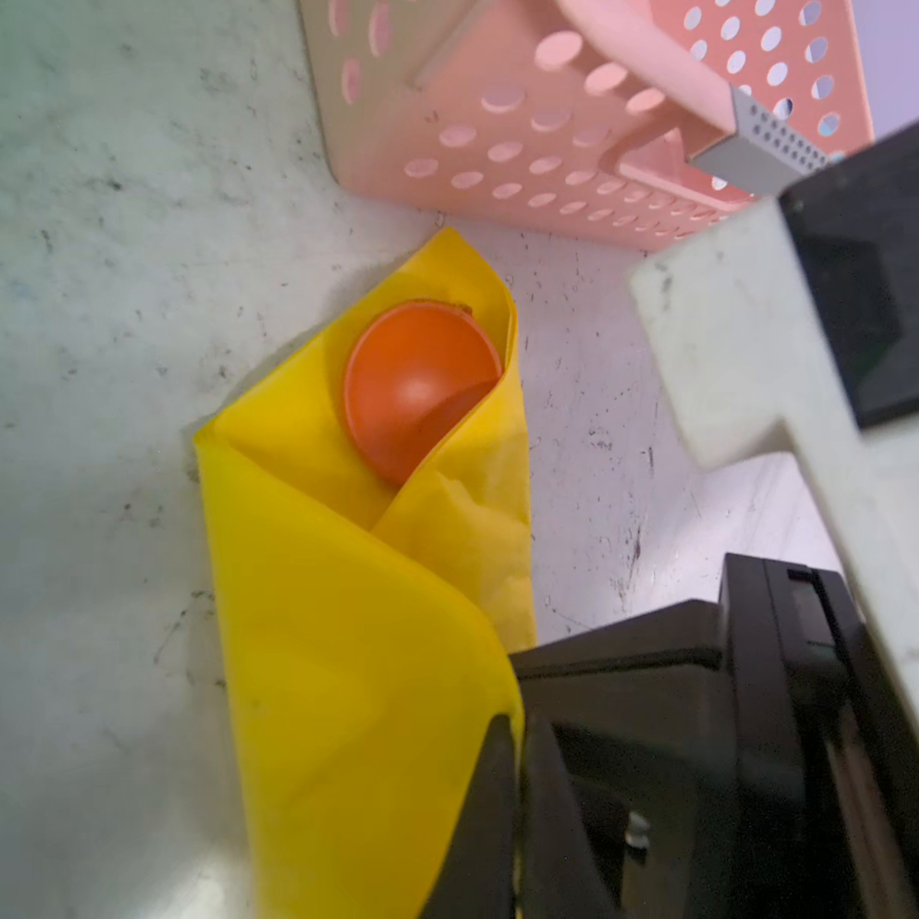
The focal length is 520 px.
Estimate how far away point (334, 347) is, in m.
0.128
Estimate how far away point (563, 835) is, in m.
0.067
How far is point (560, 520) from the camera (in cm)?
18.0
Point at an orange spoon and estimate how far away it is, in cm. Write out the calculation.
Location: (425, 358)
Endpoints: (352, 440), (469, 315)
Size in pixels = √((469 − 352)² + (440 − 315)²) = 171 px
Actual size ≈ 4.2 cm
Distance = focal length × actual size / size in pixels = 520 × 4.2 / 171 = 12.8 cm
